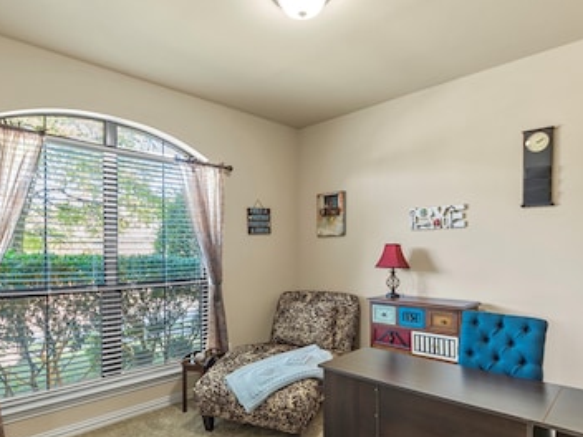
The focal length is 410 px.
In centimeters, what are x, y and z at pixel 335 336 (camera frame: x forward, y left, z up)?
(392, -42, -114)

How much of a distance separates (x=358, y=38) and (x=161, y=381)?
3.10m

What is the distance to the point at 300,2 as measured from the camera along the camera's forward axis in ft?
7.47

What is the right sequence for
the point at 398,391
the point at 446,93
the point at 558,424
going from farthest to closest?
the point at 446,93 > the point at 398,391 > the point at 558,424

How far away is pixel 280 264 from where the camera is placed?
4555mm

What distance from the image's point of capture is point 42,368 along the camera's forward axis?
2.84 meters

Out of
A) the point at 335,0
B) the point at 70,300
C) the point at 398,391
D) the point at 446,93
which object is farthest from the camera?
the point at 446,93

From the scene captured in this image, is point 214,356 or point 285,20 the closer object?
point 285,20

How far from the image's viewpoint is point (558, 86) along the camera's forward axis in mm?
3057

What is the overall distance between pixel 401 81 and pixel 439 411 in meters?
2.72

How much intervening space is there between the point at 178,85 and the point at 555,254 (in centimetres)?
323

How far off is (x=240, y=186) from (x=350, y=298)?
1.57m

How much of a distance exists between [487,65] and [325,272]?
7.87ft

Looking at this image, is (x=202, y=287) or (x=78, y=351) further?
(x=202, y=287)

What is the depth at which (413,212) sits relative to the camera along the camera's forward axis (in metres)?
3.81

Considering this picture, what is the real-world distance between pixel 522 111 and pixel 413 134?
2.96 feet

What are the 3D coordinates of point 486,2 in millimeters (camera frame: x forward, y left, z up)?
(2510, -1125, 1244)

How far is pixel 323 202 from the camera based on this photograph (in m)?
4.55

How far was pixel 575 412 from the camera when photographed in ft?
5.25

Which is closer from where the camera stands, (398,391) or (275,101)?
(398,391)

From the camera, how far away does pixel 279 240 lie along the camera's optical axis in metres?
4.56

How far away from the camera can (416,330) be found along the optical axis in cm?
334

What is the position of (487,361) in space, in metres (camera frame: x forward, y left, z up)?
(2.32, -1.10, -0.81)
